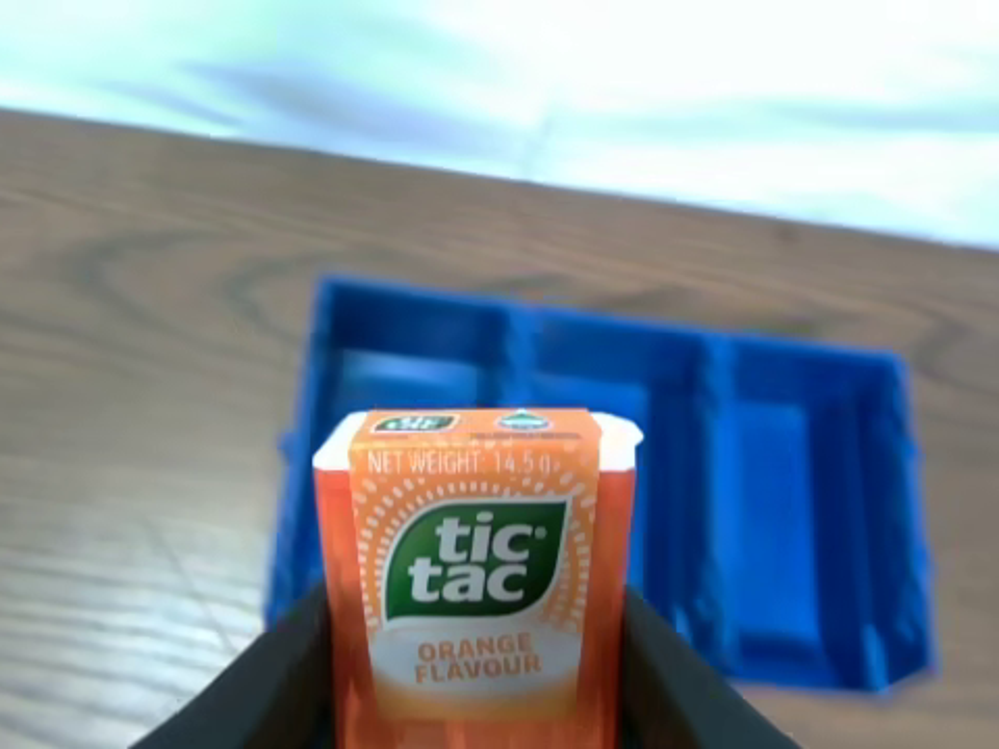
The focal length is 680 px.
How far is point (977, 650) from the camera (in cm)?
40.0
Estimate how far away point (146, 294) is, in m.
0.387
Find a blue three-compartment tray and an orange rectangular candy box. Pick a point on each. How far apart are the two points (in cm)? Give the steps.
Blue three-compartment tray: pixel (779, 564), depth ≈ 38.1 cm
Orange rectangular candy box: pixel (473, 500), depth ≈ 7.4 cm
Offset in the image plane ≈ 20.1 cm
Depth offset = 38.1 - 7.4 = 30.7 cm
Total distance = sqrt(offset in the image plane^2 + depth offset^2) = sqrt(20.1^2 + 30.7^2) = 36.7 cm
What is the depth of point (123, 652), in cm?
33.3
